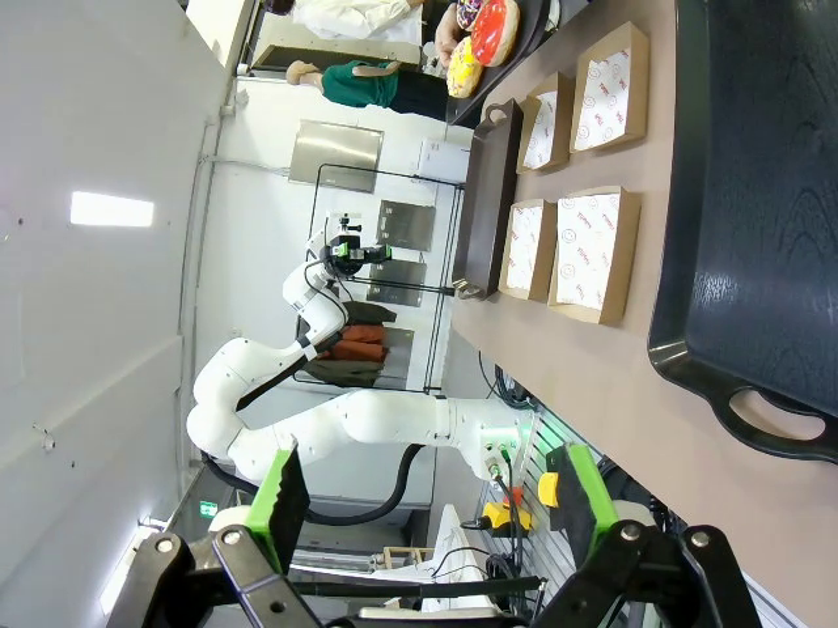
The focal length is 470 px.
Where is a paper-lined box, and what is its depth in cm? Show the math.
Pixel: (530, 232)
Endpoints: (522, 298), (536, 200)
Span in pixels = sqrt((536 - 522)^2 + (298 - 200)^2) = 99 px
True span ≈ 14.8 cm
Distance from the camera = focal length * true span / span in pixels = 470 * 14.8 / 99 = 70.3 cm
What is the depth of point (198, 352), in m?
4.34
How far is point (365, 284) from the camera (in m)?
4.48
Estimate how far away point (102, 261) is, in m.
2.47
